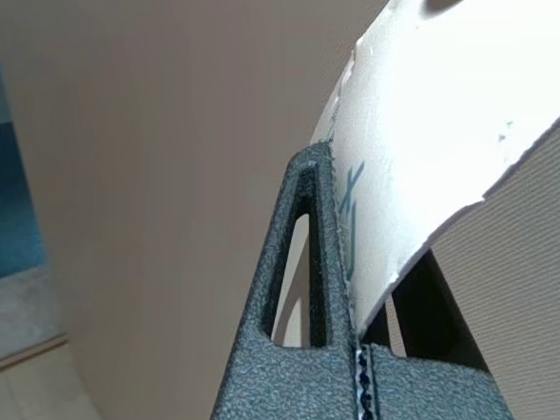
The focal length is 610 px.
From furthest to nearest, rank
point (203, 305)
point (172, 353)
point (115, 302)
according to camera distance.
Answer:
point (115, 302) → point (172, 353) → point (203, 305)

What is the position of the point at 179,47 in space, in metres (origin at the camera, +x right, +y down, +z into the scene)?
(-0.058, -0.093, 0.349)

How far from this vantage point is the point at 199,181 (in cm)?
39.1

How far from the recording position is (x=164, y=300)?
541 mm

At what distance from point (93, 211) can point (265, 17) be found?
43.7cm

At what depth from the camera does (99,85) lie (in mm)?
493

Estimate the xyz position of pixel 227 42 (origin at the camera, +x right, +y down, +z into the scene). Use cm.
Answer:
(-2.6, -8.3, 30.2)

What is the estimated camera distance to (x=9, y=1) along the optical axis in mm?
655

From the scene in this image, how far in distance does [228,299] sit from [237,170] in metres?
0.116

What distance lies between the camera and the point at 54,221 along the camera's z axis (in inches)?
34.35

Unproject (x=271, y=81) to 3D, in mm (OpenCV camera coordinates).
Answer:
(-4, -59, 281)

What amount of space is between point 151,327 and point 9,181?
3.944ft

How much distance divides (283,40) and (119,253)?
1.330 ft

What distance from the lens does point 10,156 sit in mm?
1727

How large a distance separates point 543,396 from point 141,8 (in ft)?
1.011

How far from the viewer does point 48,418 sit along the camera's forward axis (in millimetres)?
1118

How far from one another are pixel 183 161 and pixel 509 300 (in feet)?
0.815

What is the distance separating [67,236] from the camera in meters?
0.821

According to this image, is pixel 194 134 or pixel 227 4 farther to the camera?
pixel 194 134

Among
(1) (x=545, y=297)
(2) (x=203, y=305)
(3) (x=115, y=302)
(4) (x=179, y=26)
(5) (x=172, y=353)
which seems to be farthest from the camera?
(3) (x=115, y=302)

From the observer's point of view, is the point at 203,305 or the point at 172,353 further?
the point at 172,353

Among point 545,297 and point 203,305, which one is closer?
point 545,297

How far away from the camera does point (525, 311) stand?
20.1cm
